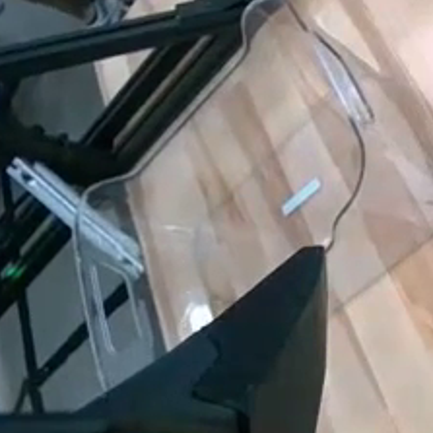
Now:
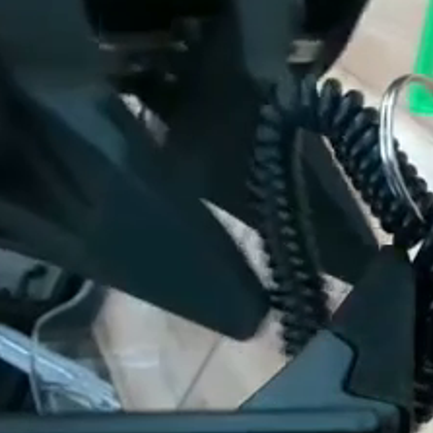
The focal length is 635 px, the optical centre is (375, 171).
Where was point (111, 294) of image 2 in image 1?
[150, 155]
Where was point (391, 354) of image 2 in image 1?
on the gripper
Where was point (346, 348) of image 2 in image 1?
on the gripper
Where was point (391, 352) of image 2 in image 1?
on the gripper
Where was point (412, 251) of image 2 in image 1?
on the gripper
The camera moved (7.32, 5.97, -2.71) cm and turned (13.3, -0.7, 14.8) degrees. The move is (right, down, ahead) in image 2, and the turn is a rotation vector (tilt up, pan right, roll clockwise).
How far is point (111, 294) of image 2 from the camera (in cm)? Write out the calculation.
Match in image 1: (150, 155)
Lens distortion: small
Without the rotation = (150, 155) rotated by (-13.3, 0.7, -14.8) degrees = (174, 362)
Disparity in y = 362 - 294 = 68 px
Pixels from centre = 362 - 171 = 191 px
Depth = (focal length * move down - pixels from centre * move ahead) / disparity = (635 * 5.97 - 191 * (-2.71)) / 68 = (3790.95 - (-517.61)) / 68 = 4308.56 / 68 = 63.4 cm
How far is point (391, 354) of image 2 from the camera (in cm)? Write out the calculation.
Match in image 1: it moves with the camera, so can't triangulate
Depth ~ 6.8 cm
